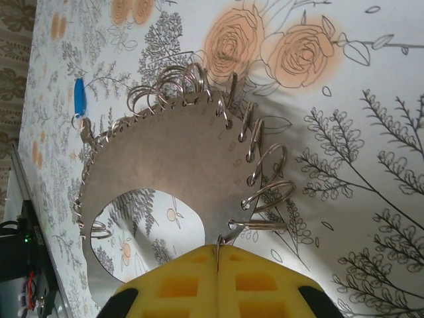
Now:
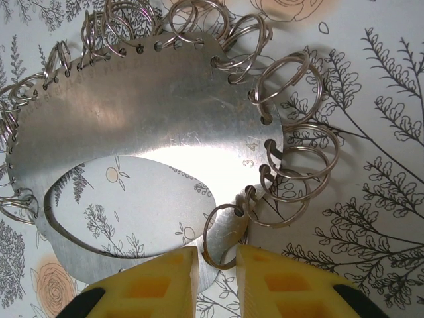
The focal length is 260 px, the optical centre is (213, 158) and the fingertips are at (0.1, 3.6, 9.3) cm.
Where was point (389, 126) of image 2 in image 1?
[393, 179]
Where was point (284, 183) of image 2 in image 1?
[302, 230]
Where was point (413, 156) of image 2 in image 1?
[421, 210]
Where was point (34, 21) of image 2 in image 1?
[122, 96]
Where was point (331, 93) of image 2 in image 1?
[337, 148]
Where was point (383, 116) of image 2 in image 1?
[387, 170]
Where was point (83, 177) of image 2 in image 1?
[152, 215]
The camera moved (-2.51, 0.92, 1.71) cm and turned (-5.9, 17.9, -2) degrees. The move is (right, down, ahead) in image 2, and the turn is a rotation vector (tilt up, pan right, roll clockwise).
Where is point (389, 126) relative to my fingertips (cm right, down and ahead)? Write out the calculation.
Match in image 1: (393, 179)
Lens distortion: small
With the camera's turn undone = (393, 179) rotated by (5.9, -17.9, 2) degrees = (291, 155)
Disparity in x = 291 − 389 = -98 px
Pixels from centre = 291 − 213 = 78 px
Depth = (focal length × move right − pixels from centre × move ahead) / disparity = (260 × (-2.51) − 78 × 1.71) / (-98) = (-652.6 − 133.38) / (-98) = -785.98 / (-98) = 8.0 cm
Right of the camera = (x − centre x) × depth / focal length = (389 − 213) × 8.0 / 260 = 5.4 cm
Down from the camera = (y − centre y) × depth / focal length = (126 − 158) × 8.0 / 260 = -1.0 cm
From the fingertips = (right, down, depth) − fingertips = (5.4, -1.0, 8.0) − (0.1, 3.6, 9.3) = (5.3, -4.6, -1.3) cm
If I closed now, would that point be between the fingertips? no
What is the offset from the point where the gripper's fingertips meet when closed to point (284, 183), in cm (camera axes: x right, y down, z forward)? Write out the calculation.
Match in image 1: (302, 230)
Lens distortion: small
With the camera's turn undone = (302, 230) rotated by (5.9, -17.9, 2) degrees = (215, 200)
Disparity in x = 215 − 284 = -69 px
Pixels from centre = 215 − 213 = 2 px
Depth = (focal length × move right − pixels from centre × move ahead) / disparity = (260 × (-2.51) − 2 × 1.71) / (-69) = (-652.6 − 3.42) / (-69) = -656.02 / (-69) = 9.5 cm
Right of the camera = (x − centre x) × depth / focal length = (284 − 213) × 9.5 / 260 = 2.6 cm
Down from the camera = (y − centre y) × depth / focal length = (183 − 158) × 9.5 / 260 = 0.9 cm
From the fingertips = (right, down, depth) − fingertips = (2.6, 0.9, 9.5) − (0.1, 3.6, 9.3) = (2.5, -2.7, 0.2) cm
If I closed now, would that point be between the fingertips? no
